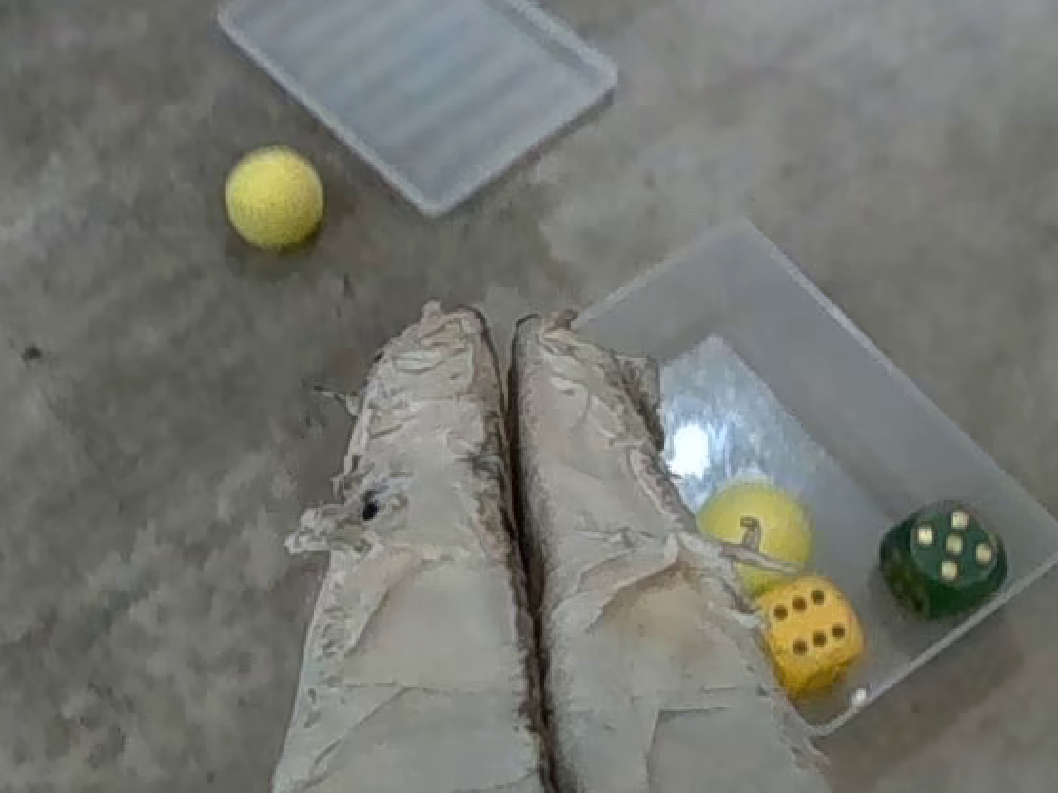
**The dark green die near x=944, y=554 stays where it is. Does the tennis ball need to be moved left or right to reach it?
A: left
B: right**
B

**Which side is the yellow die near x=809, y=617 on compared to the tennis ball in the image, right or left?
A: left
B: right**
B

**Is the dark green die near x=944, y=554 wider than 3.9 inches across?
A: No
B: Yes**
A

